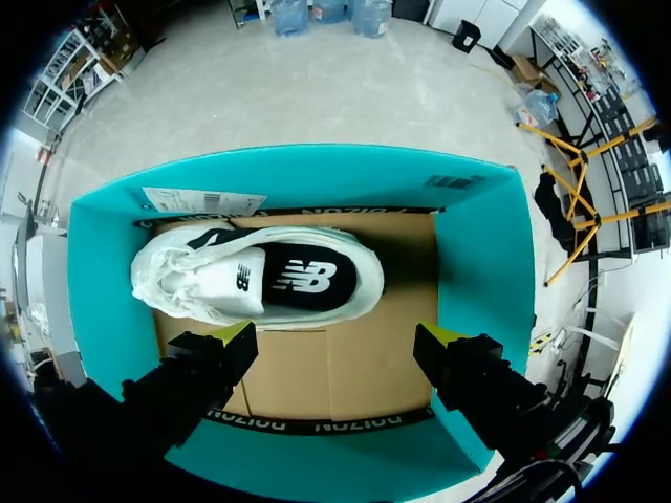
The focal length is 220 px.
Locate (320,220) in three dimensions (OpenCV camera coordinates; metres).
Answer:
(-0.019, -0.031, 0.254)

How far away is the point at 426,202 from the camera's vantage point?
0.207 metres

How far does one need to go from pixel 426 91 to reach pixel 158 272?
1.661m

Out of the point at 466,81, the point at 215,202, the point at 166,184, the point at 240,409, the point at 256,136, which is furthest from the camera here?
the point at 466,81

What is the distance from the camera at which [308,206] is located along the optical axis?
0.216 meters

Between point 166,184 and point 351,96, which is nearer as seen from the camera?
point 166,184

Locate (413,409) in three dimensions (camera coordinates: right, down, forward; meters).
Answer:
(0.107, 0.226, 0.235)

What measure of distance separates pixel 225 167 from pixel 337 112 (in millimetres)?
1218

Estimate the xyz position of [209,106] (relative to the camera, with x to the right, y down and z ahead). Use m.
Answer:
(-0.854, -0.942, 1.077)

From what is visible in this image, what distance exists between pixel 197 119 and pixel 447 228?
156.5 cm

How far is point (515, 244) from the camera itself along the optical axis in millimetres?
126

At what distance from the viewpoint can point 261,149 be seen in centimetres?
10.6

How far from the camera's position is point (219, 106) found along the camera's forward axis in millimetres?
1078

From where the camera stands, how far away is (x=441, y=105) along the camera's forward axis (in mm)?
1143

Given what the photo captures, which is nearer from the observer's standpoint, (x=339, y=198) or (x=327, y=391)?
(x=339, y=198)

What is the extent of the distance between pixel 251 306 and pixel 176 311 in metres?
0.077

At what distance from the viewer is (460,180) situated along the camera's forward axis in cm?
14.0

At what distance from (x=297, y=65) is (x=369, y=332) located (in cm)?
163.9

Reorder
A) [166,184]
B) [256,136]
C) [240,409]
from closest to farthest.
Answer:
1. [166,184]
2. [240,409]
3. [256,136]

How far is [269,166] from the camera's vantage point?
0.124 metres

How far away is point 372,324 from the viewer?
24.7 cm

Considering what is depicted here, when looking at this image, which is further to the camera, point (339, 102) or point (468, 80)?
point (468, 80)

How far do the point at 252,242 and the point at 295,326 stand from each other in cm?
7.3
